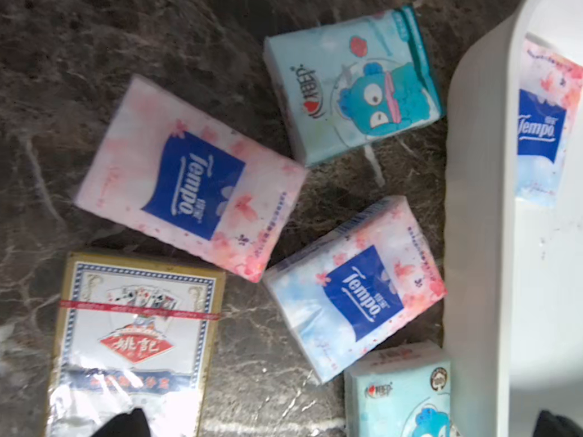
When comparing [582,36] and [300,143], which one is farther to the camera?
[582,36]

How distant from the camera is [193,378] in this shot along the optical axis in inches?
6.68

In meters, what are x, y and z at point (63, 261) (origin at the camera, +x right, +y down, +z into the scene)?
(-0.094, 0.017, 0.177)

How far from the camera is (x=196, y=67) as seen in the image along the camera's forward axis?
181 mm

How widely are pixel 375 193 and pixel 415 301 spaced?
0.188ft

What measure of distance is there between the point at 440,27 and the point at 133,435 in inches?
8.44

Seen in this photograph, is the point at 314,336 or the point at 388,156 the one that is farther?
the point at 388,156

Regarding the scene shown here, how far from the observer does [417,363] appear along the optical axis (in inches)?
7.08

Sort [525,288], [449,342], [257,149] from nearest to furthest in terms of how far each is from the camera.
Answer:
[257,149] < [449,342] < [525,288]

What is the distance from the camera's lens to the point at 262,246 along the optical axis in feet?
0.527

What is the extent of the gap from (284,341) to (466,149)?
125 mm

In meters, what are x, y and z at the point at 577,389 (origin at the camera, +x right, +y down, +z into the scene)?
(0.185, 0.104, 0.219)

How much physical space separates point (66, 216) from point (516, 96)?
190mm

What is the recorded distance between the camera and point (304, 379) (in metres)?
0.198

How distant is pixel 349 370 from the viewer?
7.16 inches

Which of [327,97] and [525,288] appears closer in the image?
[327,97]

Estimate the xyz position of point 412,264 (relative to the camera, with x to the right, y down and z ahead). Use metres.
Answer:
(0.058, 0.020, 0.172)

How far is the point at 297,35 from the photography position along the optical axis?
161 millimetres

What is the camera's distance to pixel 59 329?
0.161m

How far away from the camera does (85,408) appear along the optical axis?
0.164 meters

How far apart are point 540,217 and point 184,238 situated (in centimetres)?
20.2

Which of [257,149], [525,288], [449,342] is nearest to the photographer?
[257,149]

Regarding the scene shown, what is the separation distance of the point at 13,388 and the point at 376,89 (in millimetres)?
194
